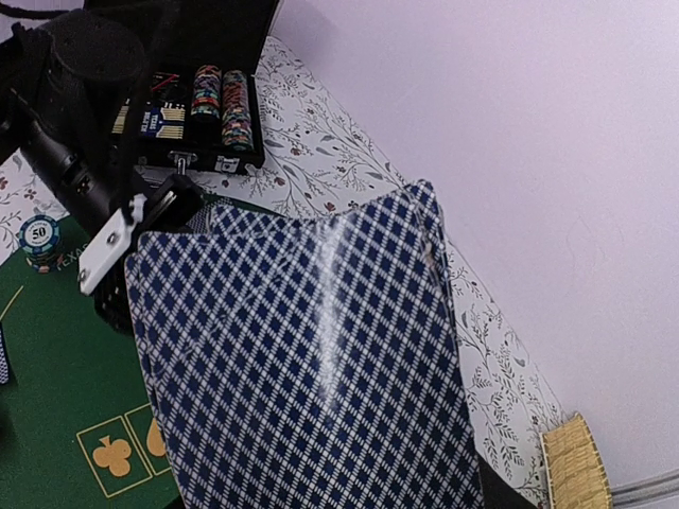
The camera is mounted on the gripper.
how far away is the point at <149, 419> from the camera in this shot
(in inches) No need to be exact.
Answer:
9 in
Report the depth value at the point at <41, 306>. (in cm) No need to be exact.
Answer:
24 cm
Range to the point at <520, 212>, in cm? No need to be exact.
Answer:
46 cm
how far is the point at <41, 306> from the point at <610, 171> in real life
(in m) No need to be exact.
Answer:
0.62 m
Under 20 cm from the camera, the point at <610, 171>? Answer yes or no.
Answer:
no
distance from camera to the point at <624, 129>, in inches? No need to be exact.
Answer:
13 in
